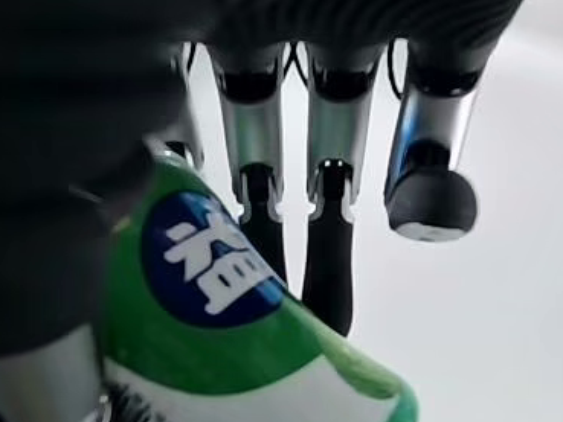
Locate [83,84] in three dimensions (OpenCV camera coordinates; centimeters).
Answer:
(-2.1, -1.3, 5.5)

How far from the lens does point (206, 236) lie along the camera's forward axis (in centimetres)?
9.2

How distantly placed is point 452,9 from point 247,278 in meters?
0.055

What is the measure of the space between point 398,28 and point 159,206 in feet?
0.169

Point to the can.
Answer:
(260, 399)

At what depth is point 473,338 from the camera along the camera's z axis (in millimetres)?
794

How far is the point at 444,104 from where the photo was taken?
0.116m

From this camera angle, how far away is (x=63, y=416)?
0.072 metres

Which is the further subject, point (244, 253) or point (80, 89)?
point (244, 253)

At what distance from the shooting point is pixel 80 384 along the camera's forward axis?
72 mm

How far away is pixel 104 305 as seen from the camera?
7.5 cm

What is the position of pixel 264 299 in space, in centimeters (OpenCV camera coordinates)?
(-0.3, 1.6, 8.7)

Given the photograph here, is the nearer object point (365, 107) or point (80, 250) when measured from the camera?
point (80, 250)

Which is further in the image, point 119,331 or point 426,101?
point 426,101

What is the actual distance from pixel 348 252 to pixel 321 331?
6.1cm

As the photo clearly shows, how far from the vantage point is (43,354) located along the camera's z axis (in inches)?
2.63

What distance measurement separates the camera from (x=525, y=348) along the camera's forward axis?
0.780m

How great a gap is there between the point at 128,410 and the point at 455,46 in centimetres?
8.7
